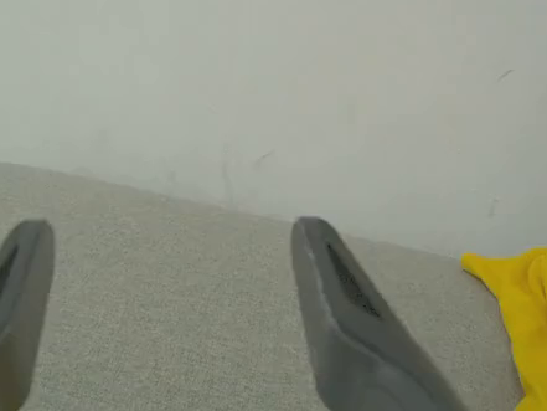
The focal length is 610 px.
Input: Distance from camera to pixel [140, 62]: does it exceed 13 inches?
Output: Yep
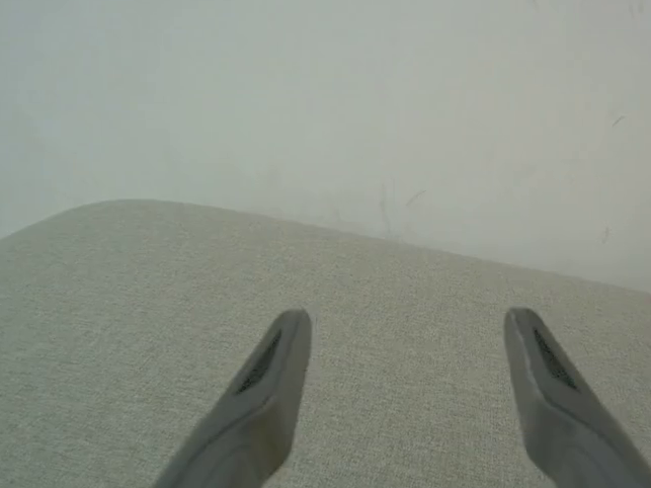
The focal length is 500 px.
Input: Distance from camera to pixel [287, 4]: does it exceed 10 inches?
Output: Yep
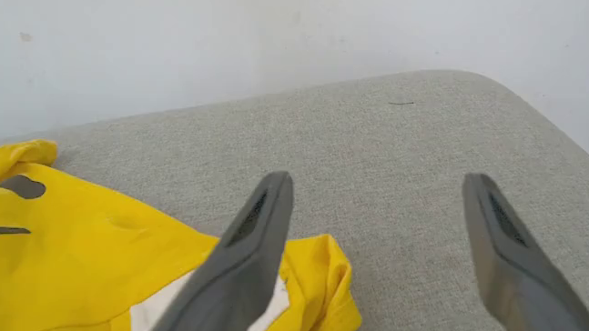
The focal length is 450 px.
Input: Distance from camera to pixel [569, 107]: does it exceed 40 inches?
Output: Nope
